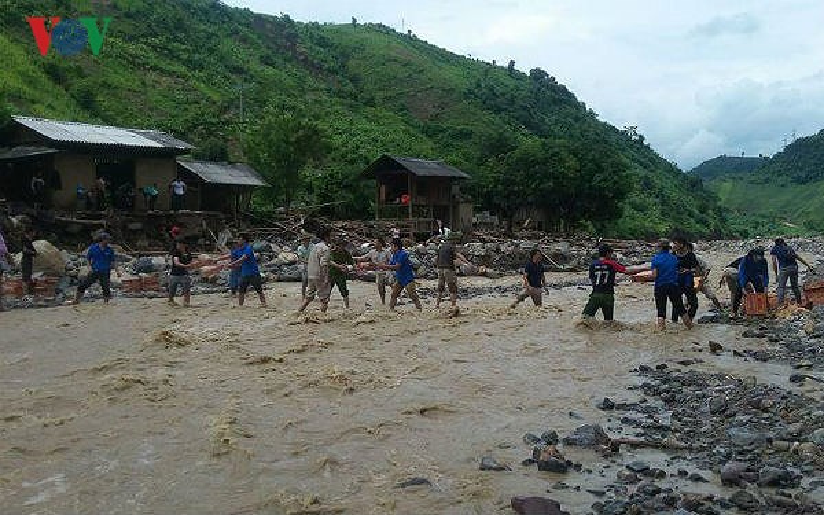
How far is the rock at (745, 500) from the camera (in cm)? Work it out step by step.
Edge pixels: (734, 492), (757, 510)
Physical size ≈ 22.1 cm
Apparent size = √((757 - 734)² + (510 - 492)²) = 29 px
Focal length ≈ 740 px
Depth = focal length × physical size / apparent size = 740 × 22.1 / 29 = 563.9 cm
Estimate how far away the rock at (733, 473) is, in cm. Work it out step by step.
Edge pixels: (719, 469), (748, 469)
Physical size ≈ 23.4 cm
Apparent size = 748 - 719 = 29 px
Depth = focal length × physical size / apparent size = 740 × 23.4 / 29 = 597.1 cm
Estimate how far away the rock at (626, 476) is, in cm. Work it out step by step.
Edge pixels: (615, 476), (641, 479)
Physical size ≈ 21.5 cm
Apparent size = √((641 - 615)² + (479 - 476)²) = 26 px
Depth = focal length × physical size / apparent size = 740 × 21.5 / 26 = 611.9 cm
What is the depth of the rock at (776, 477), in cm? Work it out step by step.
Edge pixels: (758, 475), (794, 478)
Physical size ≈ 29.2 cm
Apparent size = √((794 - 758)² + (478 - 475)²) = 36 px
Depth = focal length × physical size / apparent size = 740 × 29.2 / 36 = 600.2 cm
